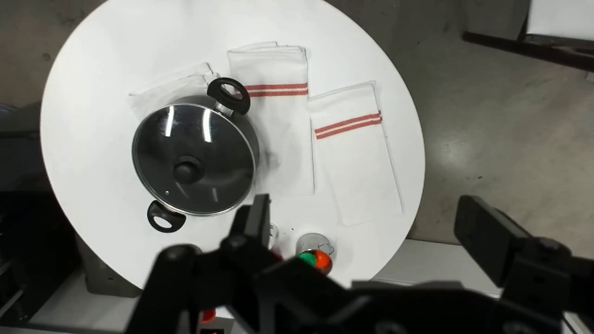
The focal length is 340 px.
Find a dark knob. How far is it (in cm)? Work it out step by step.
Pixel: (188, 170)
Edge pixels: (173, 170), (203, 170)
Apparent span = 203 - 173 = 30 px
Physical span ≈ 5.3 cm
Distance = focal length × physical span / apparent span = 340 × 5.3 / 30 = 60.1 cm
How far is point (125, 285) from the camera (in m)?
1.530
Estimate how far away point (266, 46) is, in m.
0.667
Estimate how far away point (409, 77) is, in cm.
146.5
